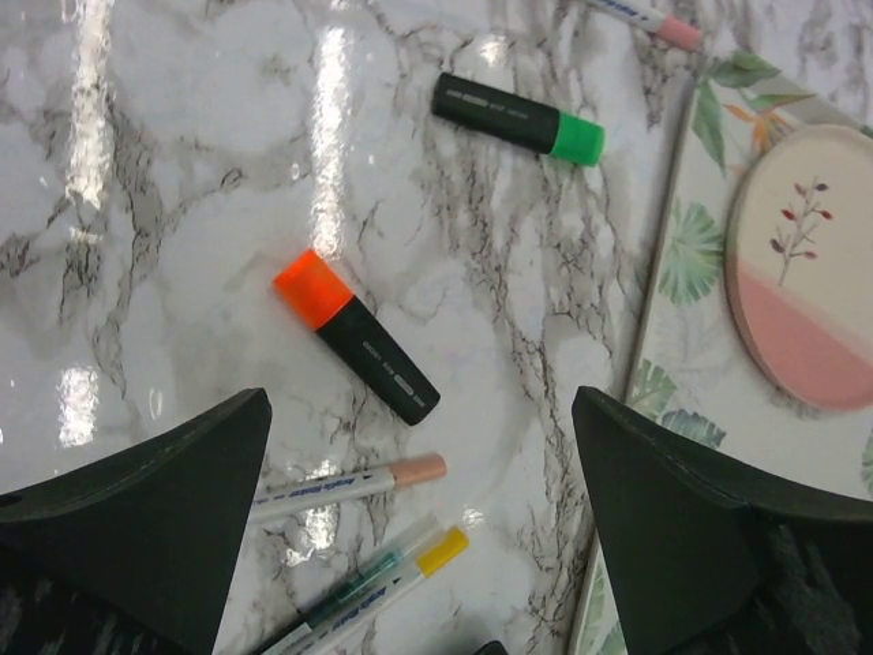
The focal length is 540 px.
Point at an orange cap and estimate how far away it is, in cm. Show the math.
Location: (310, 287)
Edge pixels: (290, 265), (335, 313)
Size in pixels = √((335 - 290)² + (313 - 265)²) = 66 px
Actual size ≈ 3.2 cm
Distance = focal length × actual size / size in pixels = 540 × 3.2 / 66 = 26.2 cm
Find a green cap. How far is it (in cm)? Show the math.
Location: (580, 137)
Edge pixels: (571, 162), (584, 120)
Size in pixels = √((584 - 571)² + (162 - 120)²) = 44 px
Actual size ≈ 2.5 cm
Distance = focal length × actual size / size in pixels = 540 × 2.5 / 44 = 30.7 cm
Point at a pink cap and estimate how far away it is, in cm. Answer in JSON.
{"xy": [677, 33], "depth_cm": 34.9}
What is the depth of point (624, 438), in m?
0.108
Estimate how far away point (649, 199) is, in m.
0.351
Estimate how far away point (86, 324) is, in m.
0.241
